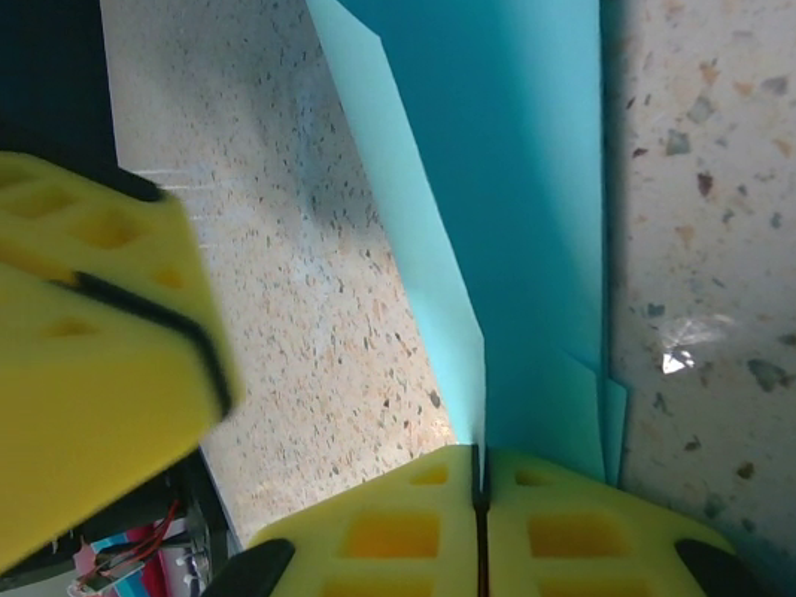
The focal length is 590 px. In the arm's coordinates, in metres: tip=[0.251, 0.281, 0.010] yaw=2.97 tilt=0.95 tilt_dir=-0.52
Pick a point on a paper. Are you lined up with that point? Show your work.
Paper: at (453, 5)
Going straight down, the gripper lands at: (519, 462)
Gap right in the picture ≈ -0.009 m
Gap up in the picture ≈ 0.074 m
Picture right, in the arm's axes = (cos(yaw), sin(yaw)) = (cos(2.97), sin(2.97)) = (-0.985, 0.171)
Picture up, in the arm's axes = (-sin(yaw), cos(yaw)) = (-0.171, -0.985)
Move = gap right · picture right + gap up · picture up = -0.009 · (-0.985, 0.171) + 0.074 · (-0.171, -0.985) = (-0.004, -0.074) m
Goal = tip + move = (0.251, 0.281) + (-0.004, -0.074) = (0.247, 0.207) m
Length of the move = √((-0.004)² + (-0.074)²) = 0.074 m
Lined up (within 0.02 m)? 0.074 ≥ 0.02, so no
